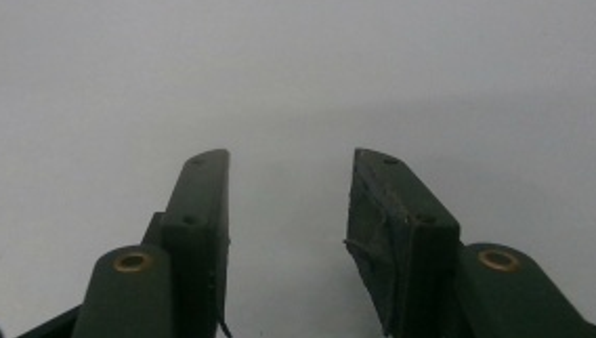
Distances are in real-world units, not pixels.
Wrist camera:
1. Determine the distance from pixel [439, 196] to pixel [273, 210]. No need to be exact. Reply in plain English.
They're about 5 centimetres apart.
2. Estimate the camera's range to pixel [529, 282]. No need to be exact. Reply in plain English.
7 centimetres.
3. I want to know how far pixel [280, 311] is from the camera. No need to be exact. Reply in plain English.
Pixel [280, 311] sits about 12 centimetres away.
4. Is the camera more than 5.6 centimetres away from pixel [502, 196]?
yes
5. closest to cam between pixel [177, 152] and pixel [439, 196]? Reply in plain English.
Pretty sure it's pixel [439, 196].
6. In three-dimensional space, how far apart are pixel [529, 282] and pixel [28, 318]? No need to be exact. Reply in plain English.
Looks like 13 centimetres.
